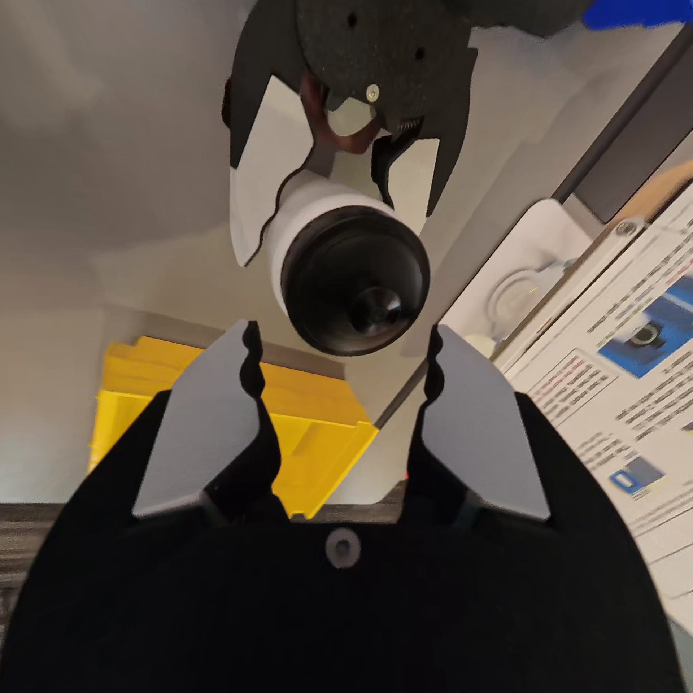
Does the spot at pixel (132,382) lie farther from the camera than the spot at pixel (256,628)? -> yep
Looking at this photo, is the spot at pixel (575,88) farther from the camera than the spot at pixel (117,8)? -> yep
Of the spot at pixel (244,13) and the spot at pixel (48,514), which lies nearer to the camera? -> the spot at pixel (244,13)
